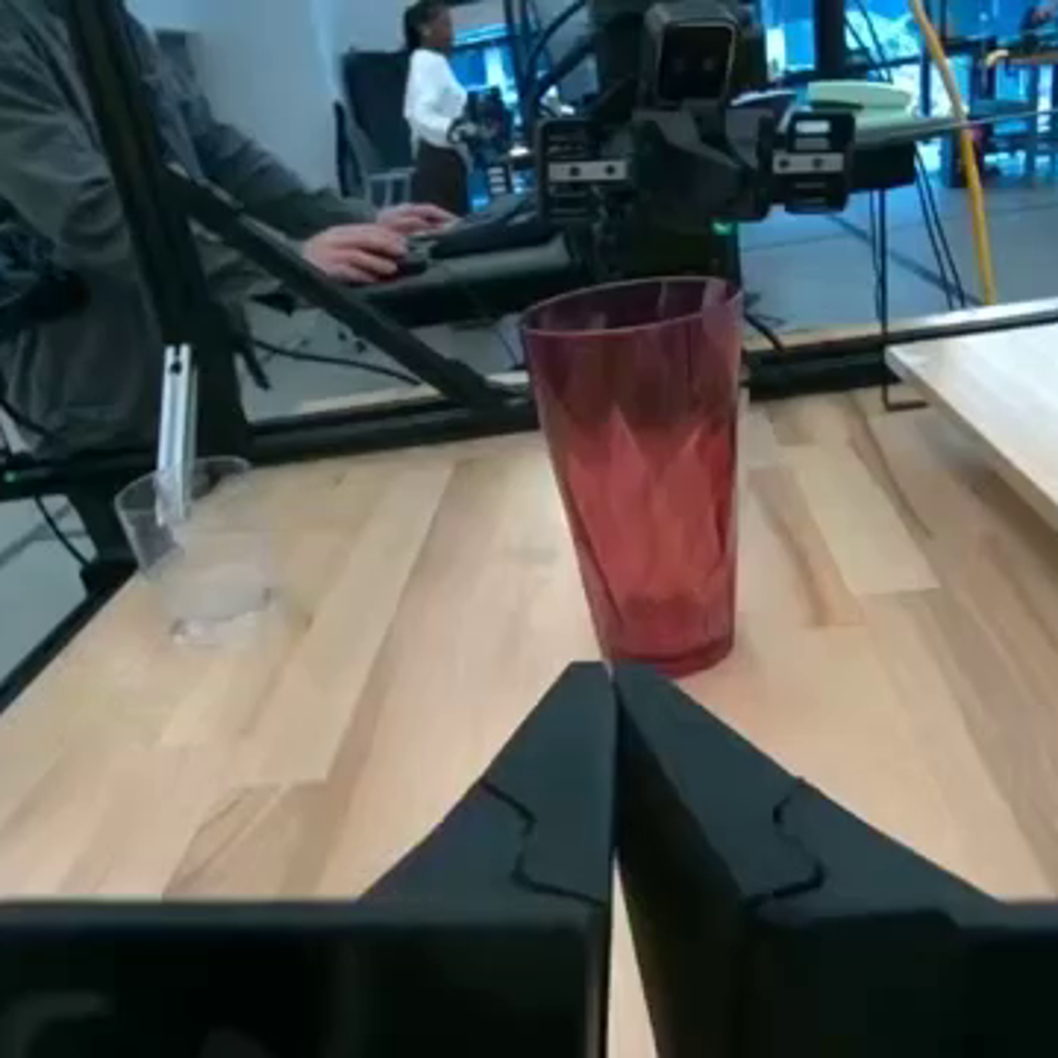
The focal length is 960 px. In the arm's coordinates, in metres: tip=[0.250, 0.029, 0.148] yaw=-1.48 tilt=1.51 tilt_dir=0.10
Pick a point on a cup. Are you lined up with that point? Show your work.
Cup: pixel (633, 342)
Where the gripper would land if it went straight down: below the picture
Error right in the picture: about 0.024 m
Error up in the picture: about 0.251 m
Picture right, in the arm's axes = (cos(yaw), sin(yaw)) = (cos(-1.48), sin(-1.48)) = (0.091, -0.996)
Picture up, in the arm's axes = (-sin(yaw), cos(yaw)) = (0.996, 0.091)
Move = error right * picture right + error up * picture up = 0.024 * (0.091, -0.996) + 0.251 * (0.996, 0.091) = (0.252, -0.001) m
Target = tip + move = (0.250, 0.029) + (0.252, -0.001) = (0.502, 0.028) m
Length of the move = sqrt(0.252^2 + (-0.001)^2) = 0.252 m
Lined up (within 0.02 m)? 0.252 >= 0.02, so no
